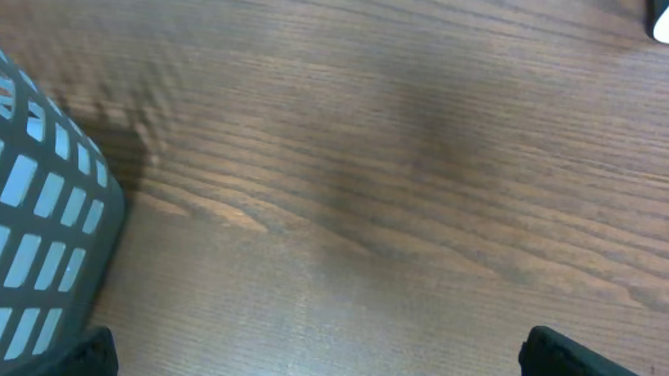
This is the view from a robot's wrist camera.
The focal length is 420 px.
From the lens, point column 72, row 292 is about 9.8 in away.
The distance from the camera to point column 651, row 16 comes out to 13.5 in.
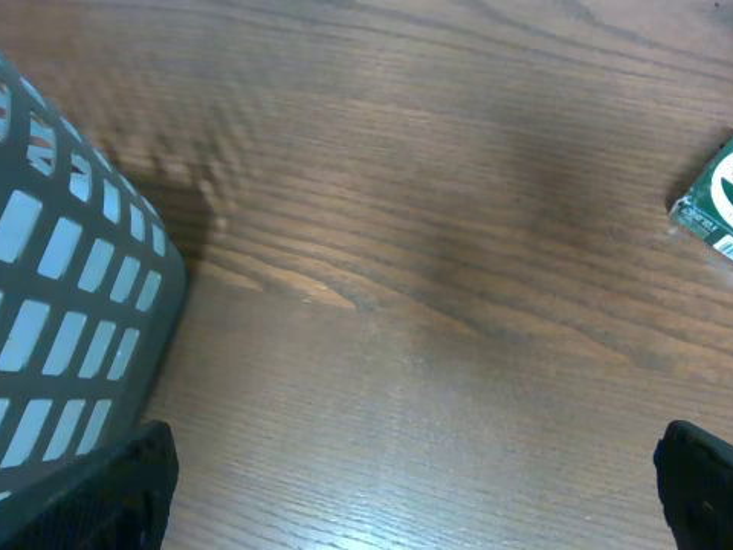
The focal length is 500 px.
From the lens, point column 402, row 147 is about 13.1 in away.
The distance from the camera to point column 6, row 410 comes out to 7.7 in.
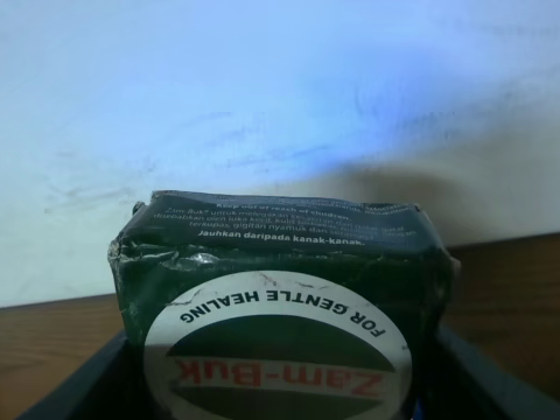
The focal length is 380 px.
From the lens, point column 19, row 114 is about 8.0 in away.
The distance from the camera to point column 370, row 208 comes out to 3.5 in.
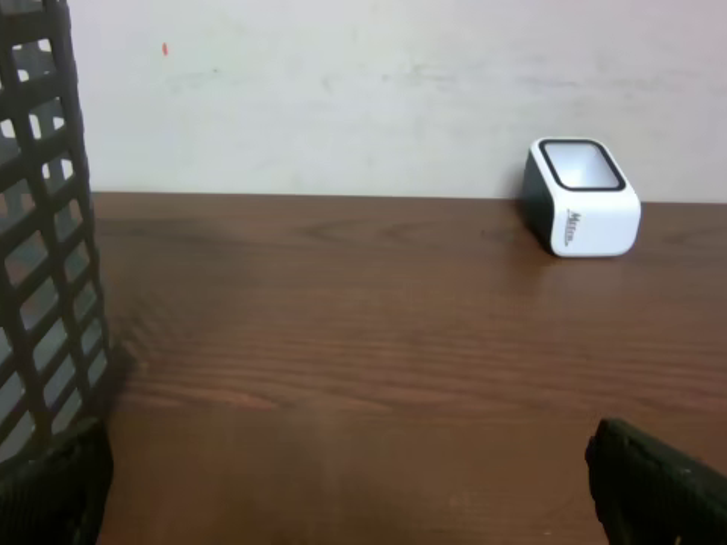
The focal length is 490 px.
From the lens, point column 124, row 32 is about 20.6 in away.
The distance from the camera to point column 21, row 171 comes out to 7.3 in.
